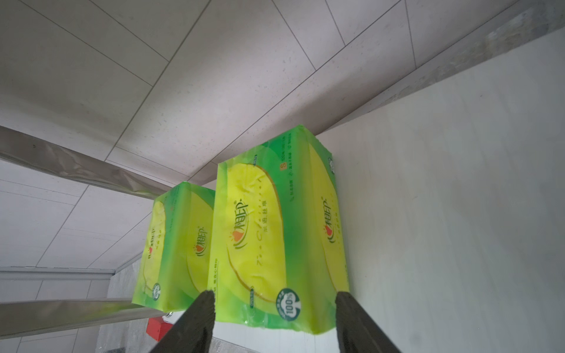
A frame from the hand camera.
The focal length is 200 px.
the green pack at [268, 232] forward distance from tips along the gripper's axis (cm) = 4.5
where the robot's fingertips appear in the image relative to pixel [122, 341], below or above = above
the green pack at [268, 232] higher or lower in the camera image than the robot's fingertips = higher
